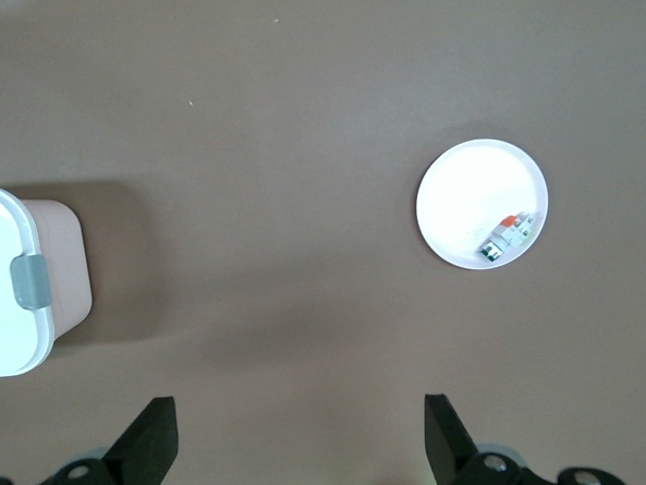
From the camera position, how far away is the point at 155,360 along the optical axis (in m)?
0.676

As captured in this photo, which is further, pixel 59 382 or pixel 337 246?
pixel 59 382

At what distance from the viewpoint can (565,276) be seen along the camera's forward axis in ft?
2.042

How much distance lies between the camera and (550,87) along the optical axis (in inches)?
23.10

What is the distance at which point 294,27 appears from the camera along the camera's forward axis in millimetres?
593

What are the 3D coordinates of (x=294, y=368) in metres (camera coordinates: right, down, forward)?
(-0.045, 0.201, 0.665)

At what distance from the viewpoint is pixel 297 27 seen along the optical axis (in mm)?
593

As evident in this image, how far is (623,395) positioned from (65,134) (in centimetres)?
94.4

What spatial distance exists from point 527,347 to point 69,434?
764 millimetres

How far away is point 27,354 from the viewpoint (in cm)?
51.4

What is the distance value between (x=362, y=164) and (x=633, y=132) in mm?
386

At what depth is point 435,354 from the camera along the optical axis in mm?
650

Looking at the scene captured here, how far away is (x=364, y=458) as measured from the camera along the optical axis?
68.2cm

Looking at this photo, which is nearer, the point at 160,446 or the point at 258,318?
the point at 160,446

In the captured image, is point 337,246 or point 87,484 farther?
point 337,246

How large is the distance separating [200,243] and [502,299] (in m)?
0.466

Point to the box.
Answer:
(11, 282)

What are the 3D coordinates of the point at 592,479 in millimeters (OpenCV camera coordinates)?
(61, 53, 92)
